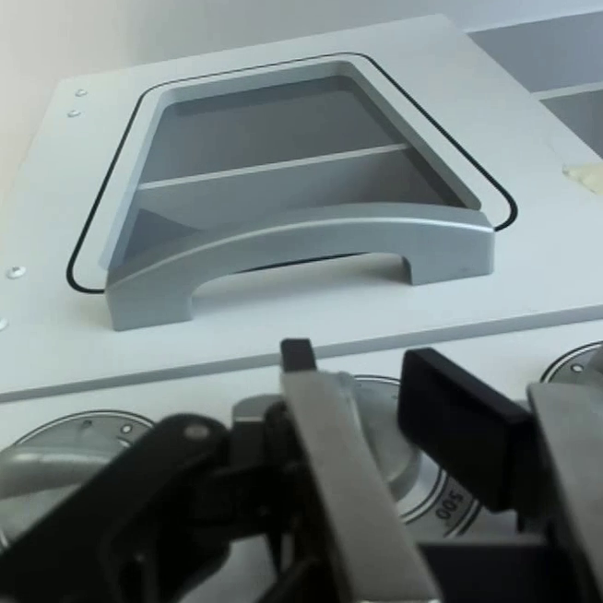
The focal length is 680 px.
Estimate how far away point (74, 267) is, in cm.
25.4
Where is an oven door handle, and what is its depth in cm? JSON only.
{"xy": [301, 242], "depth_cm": 20.5}
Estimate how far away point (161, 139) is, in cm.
37.2
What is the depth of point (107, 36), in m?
0.481
